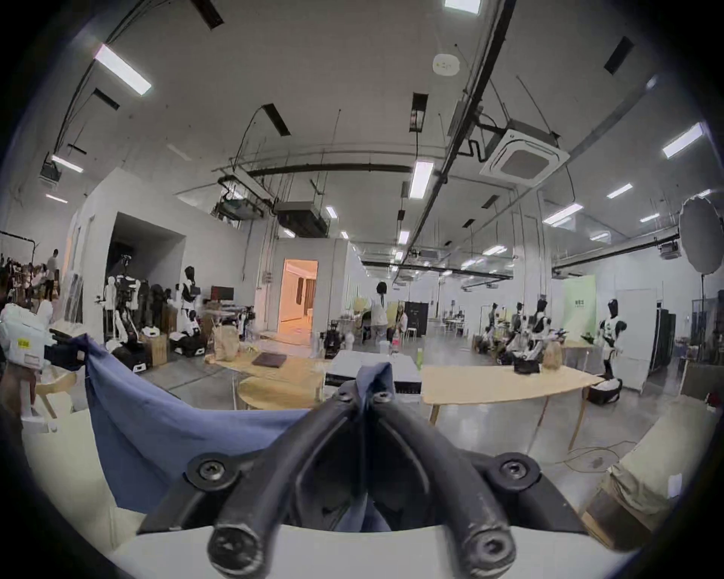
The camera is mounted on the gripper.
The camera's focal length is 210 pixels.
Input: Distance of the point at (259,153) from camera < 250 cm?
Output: Nope.
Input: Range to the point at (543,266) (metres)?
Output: 4.684 m.
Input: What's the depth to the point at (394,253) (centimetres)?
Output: 872.6 cm.
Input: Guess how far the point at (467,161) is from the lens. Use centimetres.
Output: 457.2 cm.
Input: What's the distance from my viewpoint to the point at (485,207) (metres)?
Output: 6.710 m.
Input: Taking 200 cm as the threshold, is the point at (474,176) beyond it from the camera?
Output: Yep.
